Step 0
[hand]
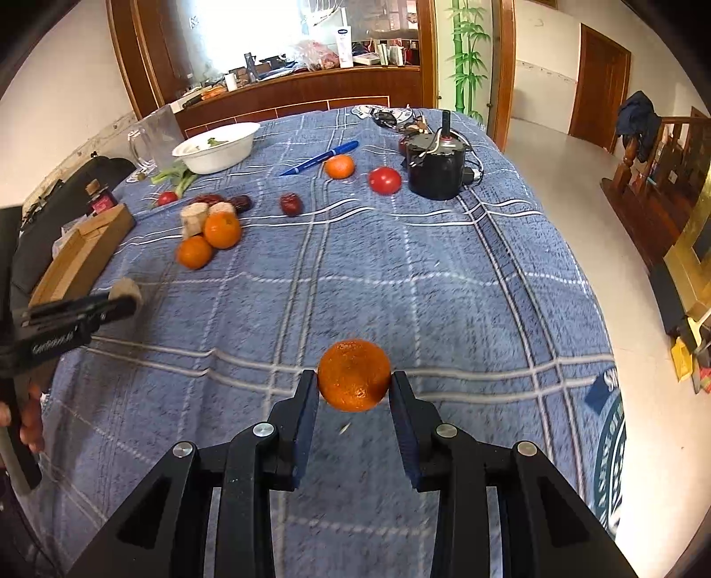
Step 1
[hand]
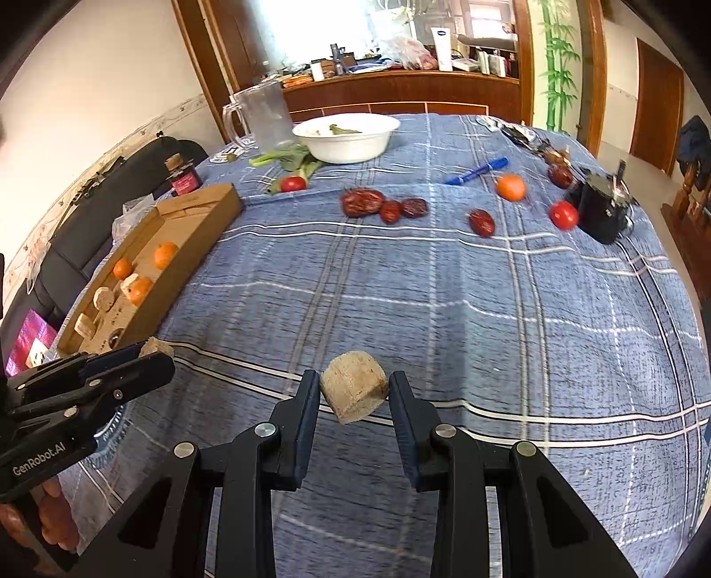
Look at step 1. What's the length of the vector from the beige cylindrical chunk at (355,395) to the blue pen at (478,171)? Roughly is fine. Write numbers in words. Twelve inches.
